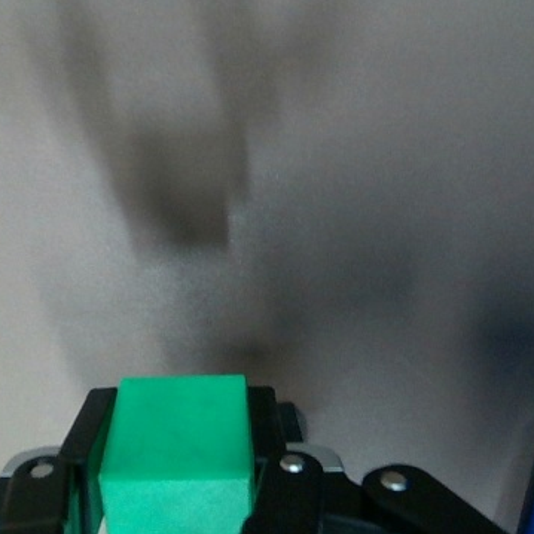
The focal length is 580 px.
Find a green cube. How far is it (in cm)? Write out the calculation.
Position in the image: (177, 458)
Edge pixels: (101, 468), (252, 468)
Apparent span = 252 - 101 = 151 px
True span ~ 3.4 cm
Distance from the camera = focal length * true span / apparent span = 580 * 3.4 / 151 = 13.1 cm
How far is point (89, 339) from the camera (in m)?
0.224
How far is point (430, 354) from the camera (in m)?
0.239
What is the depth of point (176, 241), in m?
0.207
